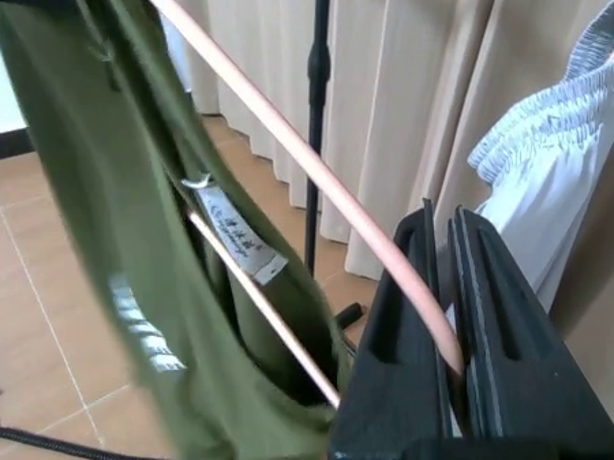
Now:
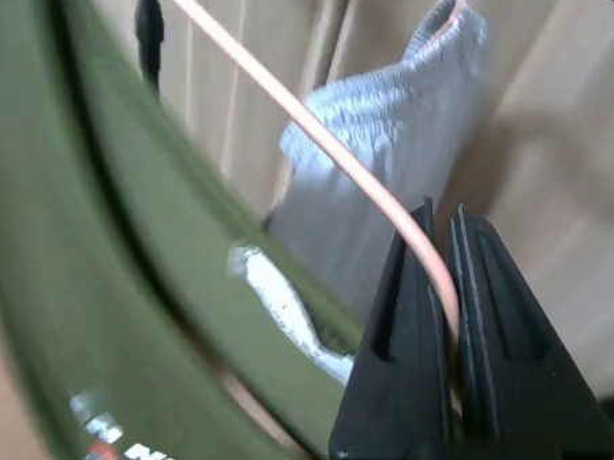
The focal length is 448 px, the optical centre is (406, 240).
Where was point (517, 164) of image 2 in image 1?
out of view
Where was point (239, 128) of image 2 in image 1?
[376, 151]
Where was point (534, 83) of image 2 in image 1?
out of view
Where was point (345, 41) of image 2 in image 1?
[485, 56]
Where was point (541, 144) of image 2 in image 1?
out of view
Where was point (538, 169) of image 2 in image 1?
out of view
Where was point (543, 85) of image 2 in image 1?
out of view
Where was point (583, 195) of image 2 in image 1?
out of view
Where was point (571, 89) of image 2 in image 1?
out of view
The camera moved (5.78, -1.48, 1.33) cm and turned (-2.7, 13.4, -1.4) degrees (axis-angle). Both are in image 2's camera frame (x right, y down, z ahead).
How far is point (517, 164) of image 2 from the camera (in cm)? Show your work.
Match in image 1: out of view, so can't triangulate
Estimated depth ≈ 55.3 cm
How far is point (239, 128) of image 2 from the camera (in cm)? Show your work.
Match in image 1: (376, 151)
Lens distortion: small
Without the rotation = (376, 151) rotated by (2.7, -13.4, 1.4) degrees = (269, 122)
Shift in x = 269 - 239 = 30 px
Pixels from centre = 269 - 406 = -137 px
Depth = (focal length × move right - pixels from centre × move ahead) / shift = (448 × 5.78 - (-137) × 1.33) / 30 = (2589.44 - (-182.21)) / 30 = 2771.65 / 30 = 92.4 cm
